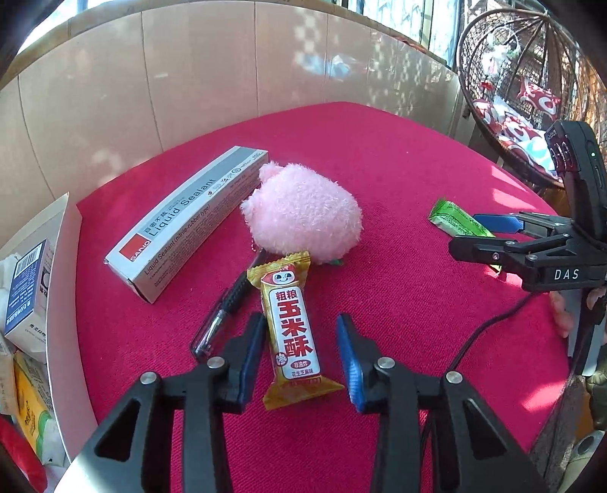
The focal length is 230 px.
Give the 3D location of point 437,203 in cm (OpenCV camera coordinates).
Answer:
(13.9, -5.5, 20.3)

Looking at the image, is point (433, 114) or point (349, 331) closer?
point (349, 331)

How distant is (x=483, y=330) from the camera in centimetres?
12.4

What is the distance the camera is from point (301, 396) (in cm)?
9.3

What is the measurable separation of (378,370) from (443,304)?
0.330 ft

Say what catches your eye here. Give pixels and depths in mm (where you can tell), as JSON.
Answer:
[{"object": "grey sealant box", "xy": [186, 224], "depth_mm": 148}, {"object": "pink plush", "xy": [301, 217], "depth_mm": 132}, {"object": "black pen", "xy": [224, 310], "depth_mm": 128}, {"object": "wicker chair", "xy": [524, 87]}, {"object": "yellow snack bar", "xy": [291, 333], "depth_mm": 101}]

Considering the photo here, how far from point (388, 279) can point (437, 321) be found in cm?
4.6

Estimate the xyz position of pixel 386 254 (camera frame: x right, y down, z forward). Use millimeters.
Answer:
(65, -2, 169)

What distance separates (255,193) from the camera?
0.465 feet

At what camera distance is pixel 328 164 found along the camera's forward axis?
256 mm

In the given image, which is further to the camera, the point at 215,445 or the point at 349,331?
the point at 349,331

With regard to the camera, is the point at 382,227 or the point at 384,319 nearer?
the point at 384,319

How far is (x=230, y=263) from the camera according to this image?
0.161 meters

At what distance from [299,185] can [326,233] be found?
34 millimetres

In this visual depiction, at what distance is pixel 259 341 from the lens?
100 mm

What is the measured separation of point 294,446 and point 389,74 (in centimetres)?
92.4

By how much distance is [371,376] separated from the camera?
0.072 meters

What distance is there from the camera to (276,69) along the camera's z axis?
34.2 cm
